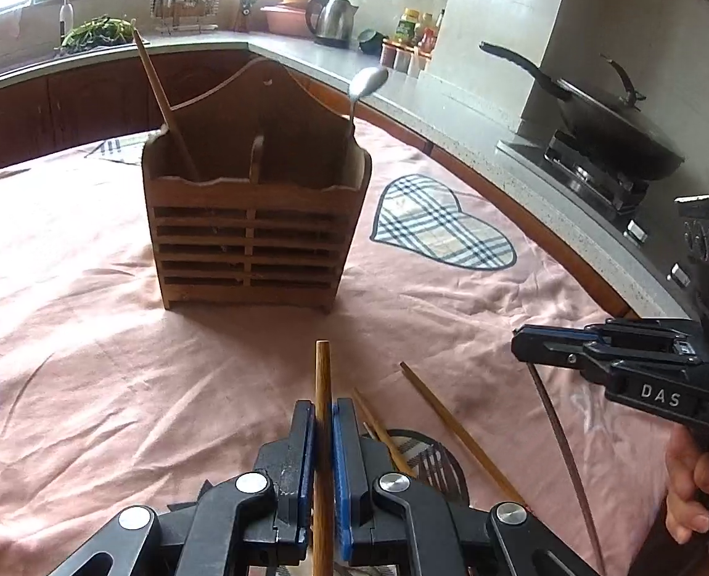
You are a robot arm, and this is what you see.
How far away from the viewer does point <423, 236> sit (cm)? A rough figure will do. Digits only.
45

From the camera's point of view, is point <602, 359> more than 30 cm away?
Nope.

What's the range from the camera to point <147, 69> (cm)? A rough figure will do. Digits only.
21

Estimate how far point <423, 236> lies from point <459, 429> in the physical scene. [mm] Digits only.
246

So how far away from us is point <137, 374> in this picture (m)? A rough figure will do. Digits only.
0.23

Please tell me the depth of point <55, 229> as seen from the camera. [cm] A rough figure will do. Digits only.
31

